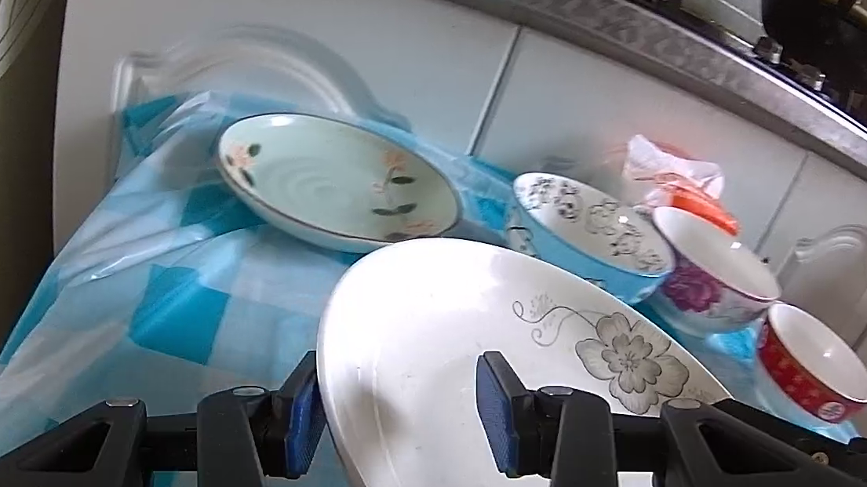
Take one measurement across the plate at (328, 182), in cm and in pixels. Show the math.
True size ≈ 16.4 cm
Opposite edges: (219, 143), (451, 226)
Size in the image = √((451 − 219)² + (226 − 143)²) = 246 px
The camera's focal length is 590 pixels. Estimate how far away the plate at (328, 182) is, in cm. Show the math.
Depth = focal length × true size ÷ size in the image = 590 × 16.4 ÷ 246 = 39.3 cm
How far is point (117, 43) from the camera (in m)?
0.431
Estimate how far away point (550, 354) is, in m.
0.210
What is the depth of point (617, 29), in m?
0.476
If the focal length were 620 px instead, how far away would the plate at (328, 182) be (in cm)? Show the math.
Depth = focal length × true size ÷ size in the image = 620 × 16.4 ÷ 246 = 41.3 cm
